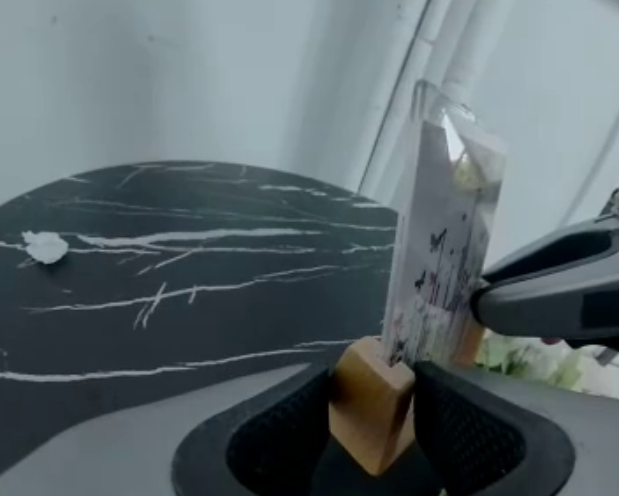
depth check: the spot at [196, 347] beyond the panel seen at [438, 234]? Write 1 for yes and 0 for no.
1
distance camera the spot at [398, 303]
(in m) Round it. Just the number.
0.09
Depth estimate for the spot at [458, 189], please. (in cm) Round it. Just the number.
9
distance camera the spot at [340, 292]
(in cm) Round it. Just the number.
29
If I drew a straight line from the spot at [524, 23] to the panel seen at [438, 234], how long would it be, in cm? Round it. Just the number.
94
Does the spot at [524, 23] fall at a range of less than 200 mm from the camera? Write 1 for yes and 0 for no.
0
